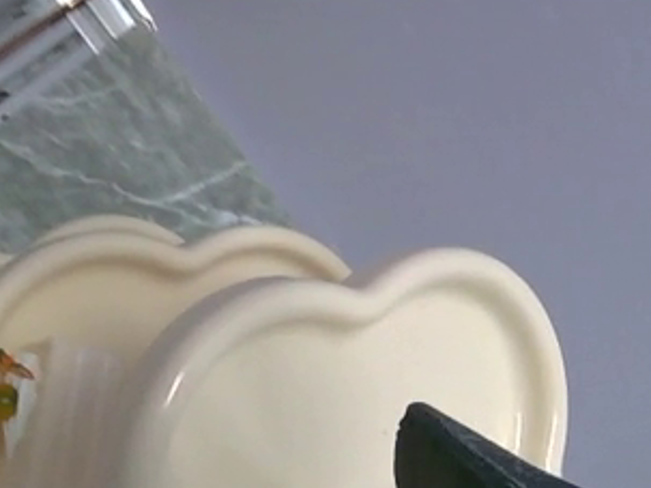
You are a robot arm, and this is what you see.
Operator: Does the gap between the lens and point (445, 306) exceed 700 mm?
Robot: Nope
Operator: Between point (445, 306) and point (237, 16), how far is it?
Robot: Around 302 mm.
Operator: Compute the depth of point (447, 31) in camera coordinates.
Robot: Roughly 457 mm.
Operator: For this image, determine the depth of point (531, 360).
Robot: That's 311 mm.
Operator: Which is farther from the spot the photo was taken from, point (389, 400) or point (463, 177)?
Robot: Point (463, 177) is farther.
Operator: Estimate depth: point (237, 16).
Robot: It's 525 mm away.
